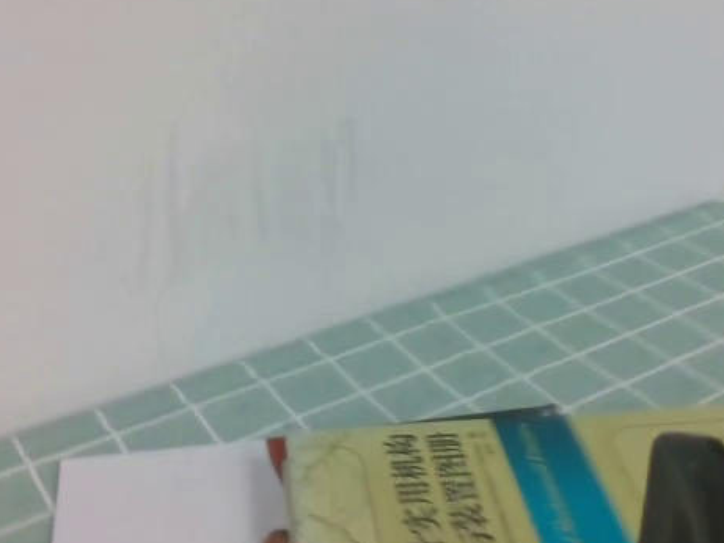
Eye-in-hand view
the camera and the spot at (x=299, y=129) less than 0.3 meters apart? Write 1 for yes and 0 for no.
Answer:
0
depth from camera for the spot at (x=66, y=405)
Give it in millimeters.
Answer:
527 millimeters
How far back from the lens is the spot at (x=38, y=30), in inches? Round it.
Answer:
17 inches
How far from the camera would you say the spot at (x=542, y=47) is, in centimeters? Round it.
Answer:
59 centimeters
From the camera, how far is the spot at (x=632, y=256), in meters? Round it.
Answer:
0.69 meters
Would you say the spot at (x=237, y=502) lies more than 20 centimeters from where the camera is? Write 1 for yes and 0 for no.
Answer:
1
